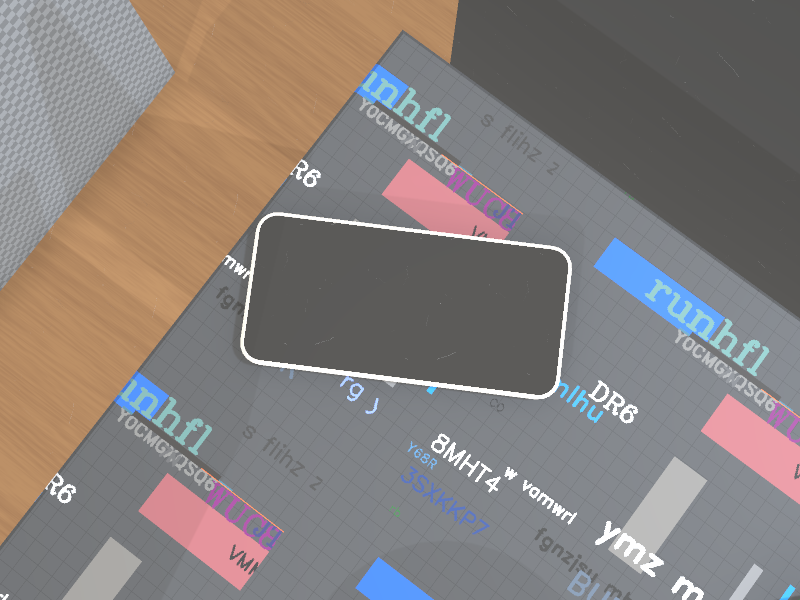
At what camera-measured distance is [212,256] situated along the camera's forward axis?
129.0 centimetres

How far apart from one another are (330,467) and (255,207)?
79.4 centimetres

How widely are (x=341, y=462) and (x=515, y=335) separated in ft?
0.35

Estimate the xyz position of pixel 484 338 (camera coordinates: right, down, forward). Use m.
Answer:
(0.042, 0.019, 0.538)

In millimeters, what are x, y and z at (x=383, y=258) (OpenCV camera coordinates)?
(-8, -21, 542)

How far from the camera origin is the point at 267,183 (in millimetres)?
1300

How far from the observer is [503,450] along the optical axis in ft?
1.77

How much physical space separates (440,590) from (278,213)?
20.2cm

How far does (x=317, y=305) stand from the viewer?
0.54 metres

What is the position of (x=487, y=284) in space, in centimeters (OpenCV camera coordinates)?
(4.3, -0.8, 54.1)

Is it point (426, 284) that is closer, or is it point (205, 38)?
point (426, 284)

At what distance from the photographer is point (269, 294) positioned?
0.54m

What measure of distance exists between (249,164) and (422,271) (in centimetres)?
79.8

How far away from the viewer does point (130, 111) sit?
4.183 feet

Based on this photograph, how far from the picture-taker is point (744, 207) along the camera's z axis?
679mm

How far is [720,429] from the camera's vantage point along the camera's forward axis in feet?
1.77

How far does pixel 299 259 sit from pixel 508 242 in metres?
0.10

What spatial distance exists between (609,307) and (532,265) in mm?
45

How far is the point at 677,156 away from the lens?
67.9 centimetres

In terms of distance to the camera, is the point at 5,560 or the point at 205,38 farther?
the point at 205,38
